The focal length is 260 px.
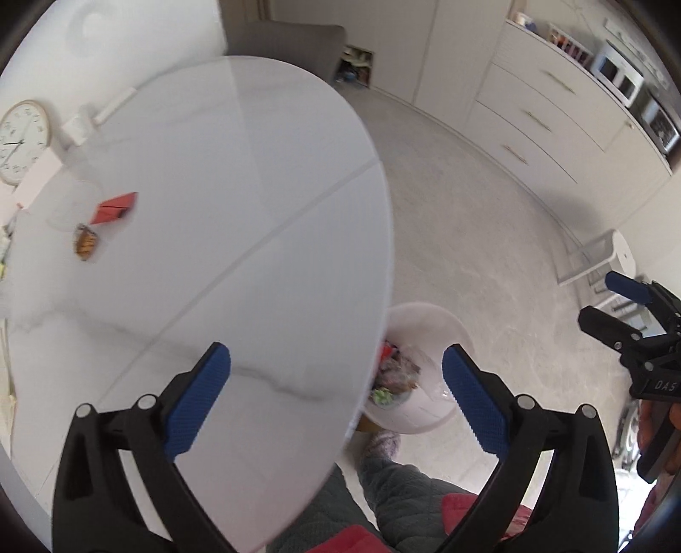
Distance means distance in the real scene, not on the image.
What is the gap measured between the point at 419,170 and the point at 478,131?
56.1 cm

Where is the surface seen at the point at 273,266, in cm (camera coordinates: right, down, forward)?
(-6.8, -1.3, 28.7)

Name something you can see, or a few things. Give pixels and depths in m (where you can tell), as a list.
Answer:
- red wrapper (115, 207)
- table (238, 221): 0.305 m

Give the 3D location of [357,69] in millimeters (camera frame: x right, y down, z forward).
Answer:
(181, -1618, 1561)

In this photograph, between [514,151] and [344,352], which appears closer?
[344,352]

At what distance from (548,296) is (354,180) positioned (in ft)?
4.456

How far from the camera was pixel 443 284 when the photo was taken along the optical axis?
107.2cm

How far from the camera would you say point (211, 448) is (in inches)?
8.36

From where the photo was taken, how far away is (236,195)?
319 mm

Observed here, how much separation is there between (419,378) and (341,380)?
467 millimetres

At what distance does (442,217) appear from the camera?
1205mm

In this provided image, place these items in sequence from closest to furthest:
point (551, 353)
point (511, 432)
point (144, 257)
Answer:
point (511, 432)
point (144, 257)
point (551, 353)

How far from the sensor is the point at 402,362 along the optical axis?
64.8cm

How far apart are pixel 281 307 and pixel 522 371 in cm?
119.8

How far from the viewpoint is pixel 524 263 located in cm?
112.5

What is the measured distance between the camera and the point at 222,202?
31.4cm

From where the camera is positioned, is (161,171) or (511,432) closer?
(511,432)

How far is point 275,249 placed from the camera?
0.294 m
